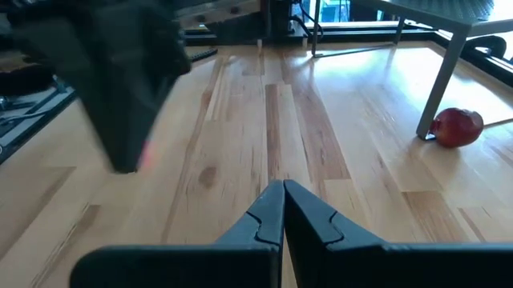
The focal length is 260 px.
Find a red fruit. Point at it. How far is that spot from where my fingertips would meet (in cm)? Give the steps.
Where the fingertips would meet: pixel (287, 188), depth ≈ 10.9 cm
Red fruit: pixel (457, 125), depth ≈ 29.1 cm
Ahead = object depth - fingertip depth = 29.1 - 10.9 = 18.2 cm
Right of the fingertips ≈ 21.1 cm
Down from the fingertips ≈ -4.0 cm
Straight-line distance = sqrt(ahead^2 + right^2 + down^2) = sqrt(18.2^2 + 21.1^2 + (-4.0)^2) = 28.2 cm
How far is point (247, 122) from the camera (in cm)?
36.3
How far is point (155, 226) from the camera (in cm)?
23.3
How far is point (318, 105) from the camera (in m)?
0.40
